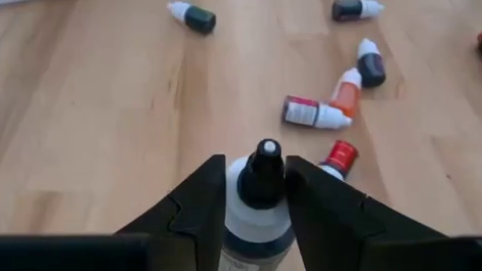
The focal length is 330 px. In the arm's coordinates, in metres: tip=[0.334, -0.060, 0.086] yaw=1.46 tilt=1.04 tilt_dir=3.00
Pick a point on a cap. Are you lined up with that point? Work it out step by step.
Cap: pixel (262, 182)
Where the gripper would land if lowered vertically: (257, 173)
Gap right in the image ≈ 0.000 m
Gap up in the image ≈ -0.008 m
Image right, in the arm's axes = (cos(yaw), sin(yaw)) = (cos(1.46), sin(1.46)) = (0.111, 0.994)
Image up, in the arm's axes = (-sin(yaw), cos(yaw)) = (-0.994, 0.111)
Move = gap right × image right + gap up × image up = 0.000 × (0.111, 0.994) + (-0.008) × (-0.994, 0.111) = (0.008, -0.001) m
Target = tip + move = (0.334, -0.060) + (0.008, -0.001) = (0.342, -0.061) m
Length of the move = √(0.008² + (-0.001)²) = 0.008 m
Lined up (within 0.02 m)? 0.008 < 0.02, so yes
